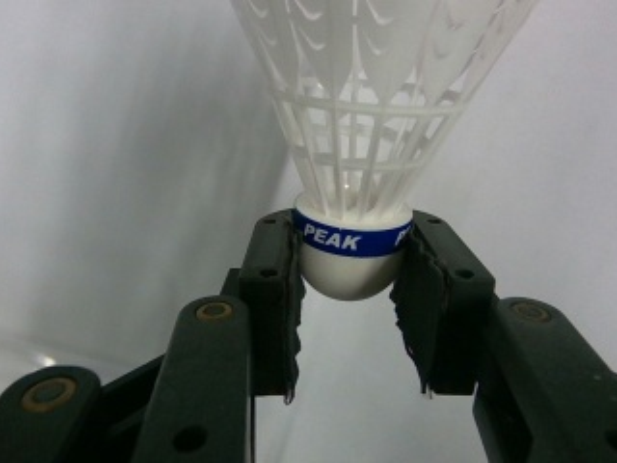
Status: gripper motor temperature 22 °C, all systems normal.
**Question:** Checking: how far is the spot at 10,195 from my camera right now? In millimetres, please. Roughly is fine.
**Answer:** About 161 mm.

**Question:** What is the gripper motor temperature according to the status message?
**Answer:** The gripper motor temperature is 22 °C.

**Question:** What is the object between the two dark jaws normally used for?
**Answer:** Playing badminton

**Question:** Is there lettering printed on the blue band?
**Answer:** Yes, there is.

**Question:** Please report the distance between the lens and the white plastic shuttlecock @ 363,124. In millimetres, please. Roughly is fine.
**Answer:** Roughly 71 mm.

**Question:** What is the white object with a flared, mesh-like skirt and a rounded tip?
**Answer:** It is a shuttlecock.

